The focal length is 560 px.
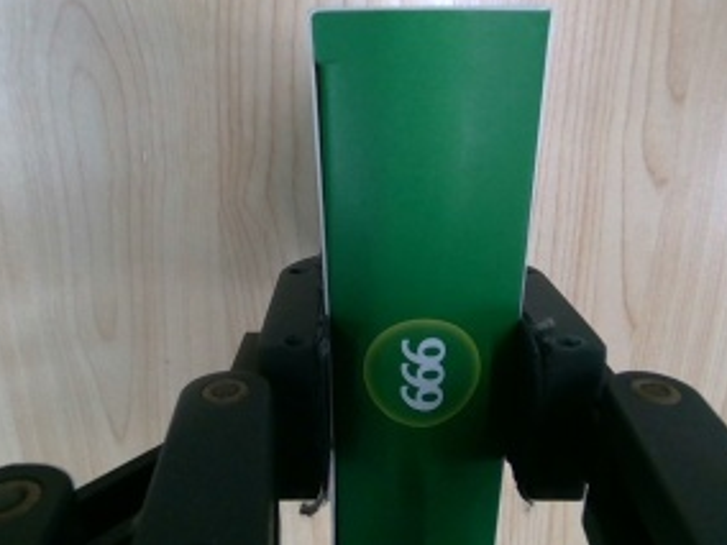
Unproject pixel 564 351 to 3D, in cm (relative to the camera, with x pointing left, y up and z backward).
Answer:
(-2.8, -1.1, -7.8)

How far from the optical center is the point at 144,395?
237 millimetres

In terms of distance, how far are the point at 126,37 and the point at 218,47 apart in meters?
0.031

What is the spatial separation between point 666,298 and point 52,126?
0.848 feet

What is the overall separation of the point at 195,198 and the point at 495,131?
158 mm

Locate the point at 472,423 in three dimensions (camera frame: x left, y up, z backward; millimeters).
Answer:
(-18, -24, -90)

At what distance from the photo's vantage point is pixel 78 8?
7.30 inches

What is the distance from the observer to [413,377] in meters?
0.087

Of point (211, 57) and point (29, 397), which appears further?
point (29, 397)

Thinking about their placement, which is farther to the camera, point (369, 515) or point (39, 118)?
point (39, 118)

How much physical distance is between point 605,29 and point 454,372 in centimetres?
17.4

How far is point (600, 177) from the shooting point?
0.734 feet

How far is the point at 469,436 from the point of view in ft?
0.296

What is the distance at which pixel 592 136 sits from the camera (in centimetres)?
21.8

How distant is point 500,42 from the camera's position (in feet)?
0.237

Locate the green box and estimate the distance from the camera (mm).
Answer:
(426, 285), 83 mm

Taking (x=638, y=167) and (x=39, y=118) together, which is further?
(x=638, y=167)

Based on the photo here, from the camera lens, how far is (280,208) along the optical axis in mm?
215
